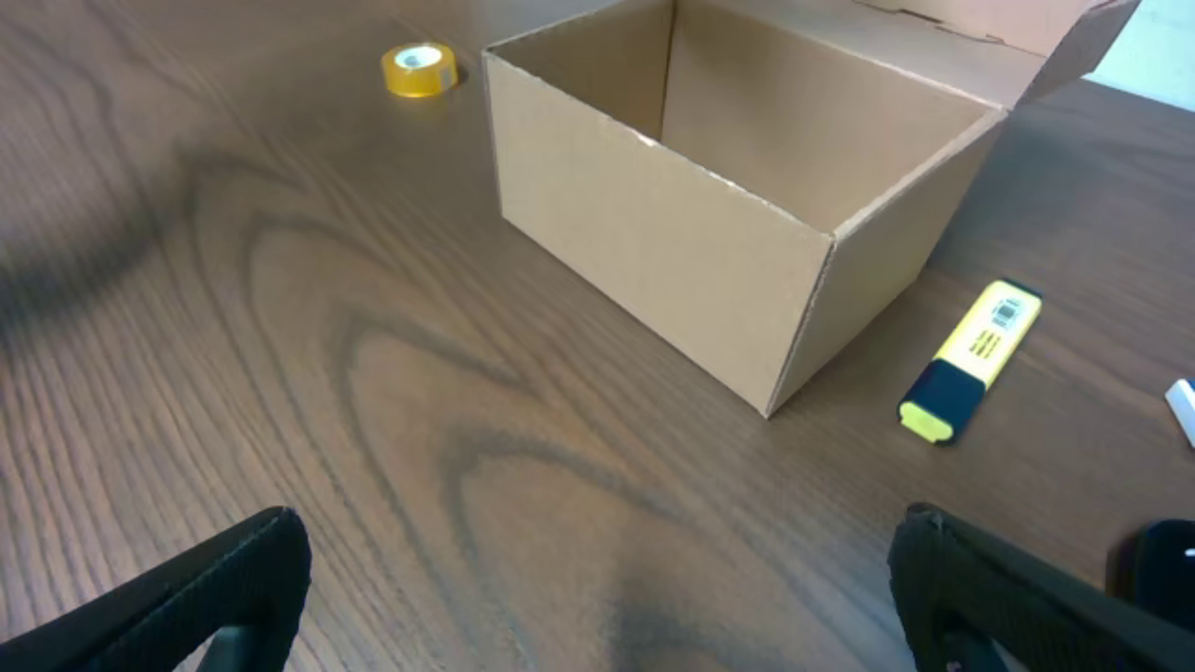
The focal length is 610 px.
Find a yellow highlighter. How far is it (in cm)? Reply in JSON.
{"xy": [943, 398], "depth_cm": 25.4}
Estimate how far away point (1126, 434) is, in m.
0.26
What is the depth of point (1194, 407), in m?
0.26
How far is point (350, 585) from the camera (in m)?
0.22
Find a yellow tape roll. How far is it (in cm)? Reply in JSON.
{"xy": [417, 64], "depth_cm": 45.3}
